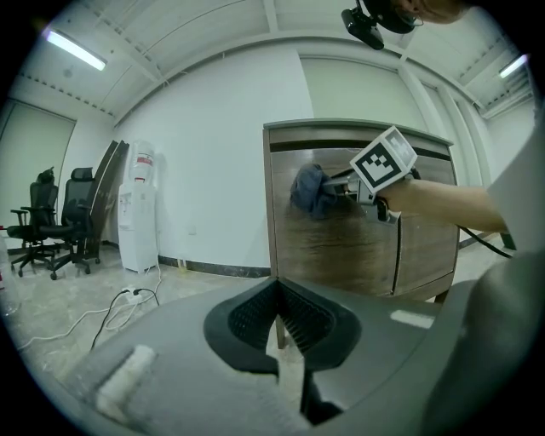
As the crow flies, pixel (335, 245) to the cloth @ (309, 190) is 164 millimeters.
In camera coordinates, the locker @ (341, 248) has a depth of 310 millimeters.
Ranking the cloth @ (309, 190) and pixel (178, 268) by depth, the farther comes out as pixel (178, 268).
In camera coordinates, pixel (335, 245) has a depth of 312 millimeters.
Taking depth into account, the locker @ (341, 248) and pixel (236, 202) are 770 millimeters apart.
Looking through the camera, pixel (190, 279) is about 823 millimeters away.
